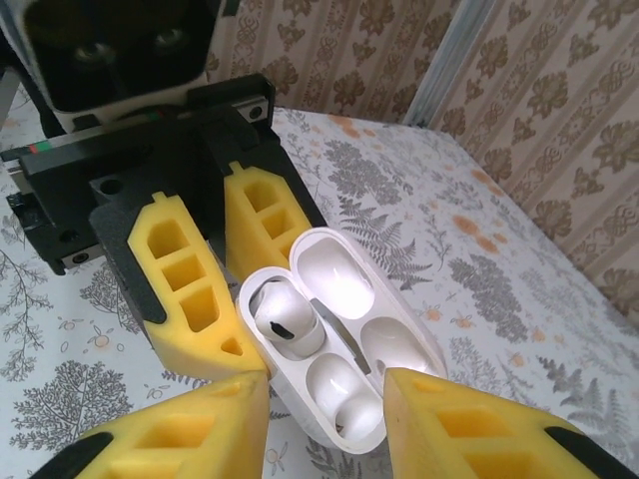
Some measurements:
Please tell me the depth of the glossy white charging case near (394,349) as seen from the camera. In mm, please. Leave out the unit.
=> 110
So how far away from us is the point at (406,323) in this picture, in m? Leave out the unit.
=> 0.106
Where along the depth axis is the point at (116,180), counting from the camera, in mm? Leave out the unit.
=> 118
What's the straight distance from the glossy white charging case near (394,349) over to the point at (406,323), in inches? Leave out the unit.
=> 0.4
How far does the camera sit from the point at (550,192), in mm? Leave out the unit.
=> 605
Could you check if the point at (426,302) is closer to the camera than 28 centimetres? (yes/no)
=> no
